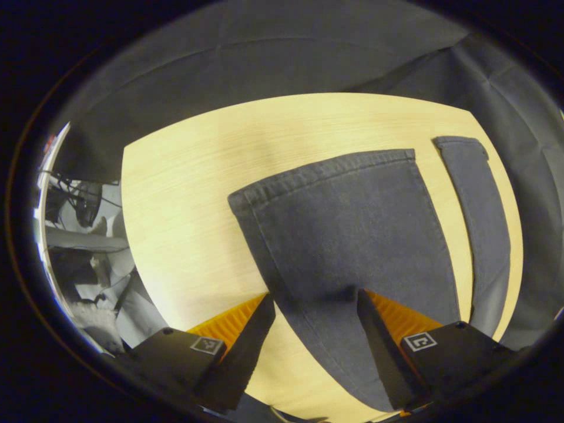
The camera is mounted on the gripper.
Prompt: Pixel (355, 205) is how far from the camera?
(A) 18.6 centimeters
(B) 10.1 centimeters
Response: (A) 18.6 centimeters

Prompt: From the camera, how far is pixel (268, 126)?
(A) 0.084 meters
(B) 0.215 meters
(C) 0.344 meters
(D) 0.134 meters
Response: (B) 0.215 meters

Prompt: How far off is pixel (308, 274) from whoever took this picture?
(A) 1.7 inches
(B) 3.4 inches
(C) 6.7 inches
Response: (C) 6.7 inches

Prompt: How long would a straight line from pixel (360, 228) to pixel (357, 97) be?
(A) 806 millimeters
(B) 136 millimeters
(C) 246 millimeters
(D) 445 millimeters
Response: (C) 246 millimeters

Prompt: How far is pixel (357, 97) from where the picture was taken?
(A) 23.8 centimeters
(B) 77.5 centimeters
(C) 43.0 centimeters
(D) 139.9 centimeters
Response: (A) 23.8 centimeters

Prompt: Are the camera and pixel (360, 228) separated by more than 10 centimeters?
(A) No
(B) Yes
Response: (B) Yes

